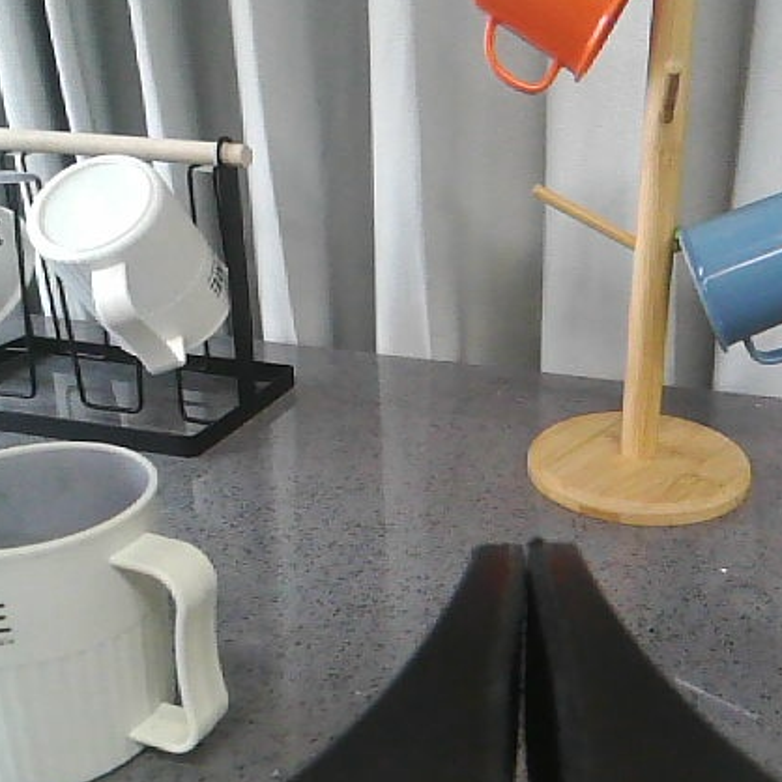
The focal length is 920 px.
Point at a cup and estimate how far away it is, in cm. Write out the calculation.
Position in the image: (60, 651)
Edge pixels: (52, 444), (87, 779)
Size in pixels = √((87 − 52)² + (779 − 444)²) = 337 px
Actual size ≈ 12.0 cm
Depth = focal length × actual size / size in pixels = 920 × 12.0 / 337 = 32.8 cm
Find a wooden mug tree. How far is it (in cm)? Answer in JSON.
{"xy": [637, 466], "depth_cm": 54.0}
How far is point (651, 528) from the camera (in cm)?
49.6
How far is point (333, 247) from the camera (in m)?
0.760
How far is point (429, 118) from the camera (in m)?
0.659
